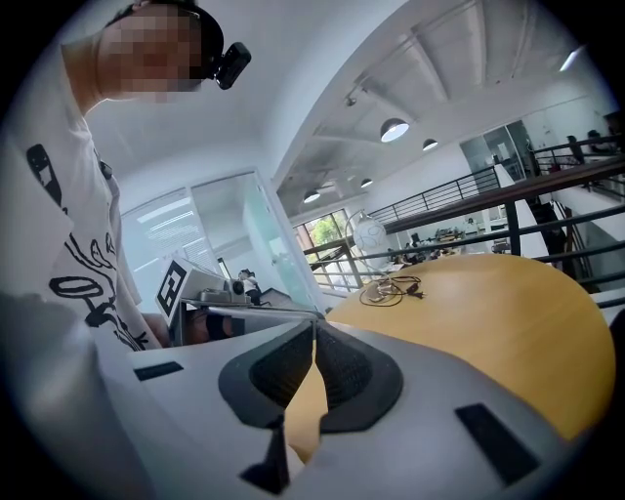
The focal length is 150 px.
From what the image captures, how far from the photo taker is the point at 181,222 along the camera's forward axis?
53.71 inches

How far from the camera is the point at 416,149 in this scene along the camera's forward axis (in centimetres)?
379.7

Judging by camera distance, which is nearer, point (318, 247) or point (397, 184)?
point (318, 247)

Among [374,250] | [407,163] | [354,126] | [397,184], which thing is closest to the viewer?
[374,250]

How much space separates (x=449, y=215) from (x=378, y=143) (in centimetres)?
468.7

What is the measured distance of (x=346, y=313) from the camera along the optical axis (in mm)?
650

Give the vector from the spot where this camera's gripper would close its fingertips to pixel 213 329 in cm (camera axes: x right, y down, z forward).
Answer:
(-8.9, 2.3, 0.8)

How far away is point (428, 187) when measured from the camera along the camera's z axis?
426.5 centimetres

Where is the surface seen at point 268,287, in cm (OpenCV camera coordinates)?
(-132.0, 108.9, 404.7)

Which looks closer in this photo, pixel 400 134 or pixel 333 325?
pixel 333 325

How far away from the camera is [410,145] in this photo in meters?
3.839

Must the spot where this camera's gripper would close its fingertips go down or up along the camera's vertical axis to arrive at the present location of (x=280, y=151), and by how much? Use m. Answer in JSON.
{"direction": "up", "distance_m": 1.244}

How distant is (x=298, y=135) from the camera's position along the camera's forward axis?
1290 millimetres

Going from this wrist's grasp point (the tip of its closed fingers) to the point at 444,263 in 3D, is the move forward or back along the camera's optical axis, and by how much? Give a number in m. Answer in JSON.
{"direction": "forward", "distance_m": 0.510}

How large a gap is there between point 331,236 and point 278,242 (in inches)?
150.59

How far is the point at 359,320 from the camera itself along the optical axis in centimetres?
56.0

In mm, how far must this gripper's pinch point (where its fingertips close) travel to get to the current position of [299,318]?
7

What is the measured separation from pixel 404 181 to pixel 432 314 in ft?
19.876

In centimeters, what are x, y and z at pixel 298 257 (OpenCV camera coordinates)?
(-21.8, 10.7, 200.6)

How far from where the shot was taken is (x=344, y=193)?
5.406 meters

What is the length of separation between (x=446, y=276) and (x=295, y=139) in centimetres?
170.6

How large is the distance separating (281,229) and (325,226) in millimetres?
3907

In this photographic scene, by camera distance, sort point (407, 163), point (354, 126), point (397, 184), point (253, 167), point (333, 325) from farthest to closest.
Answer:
1. point (397, 184)
2. point (407, 163)
3. point (354, 126)
4. point (253, 167)
5. point (333, 325)

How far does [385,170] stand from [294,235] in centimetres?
492.3

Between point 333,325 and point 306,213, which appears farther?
point 306,213

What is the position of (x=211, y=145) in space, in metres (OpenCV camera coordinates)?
(-1.408, -1.419, 1.534)

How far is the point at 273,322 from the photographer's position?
10.6 centimetres
